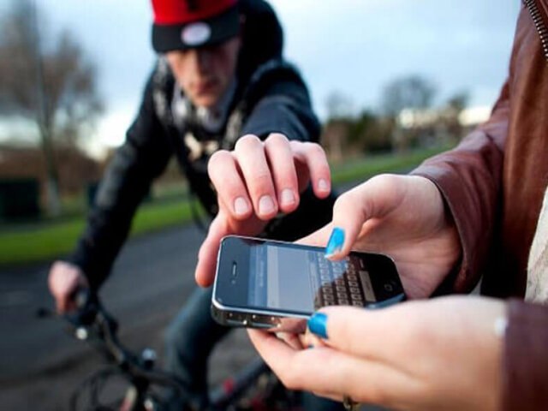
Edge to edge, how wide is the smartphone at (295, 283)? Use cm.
5.0
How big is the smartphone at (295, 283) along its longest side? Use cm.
10.6
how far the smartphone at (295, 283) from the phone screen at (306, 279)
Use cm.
0.8
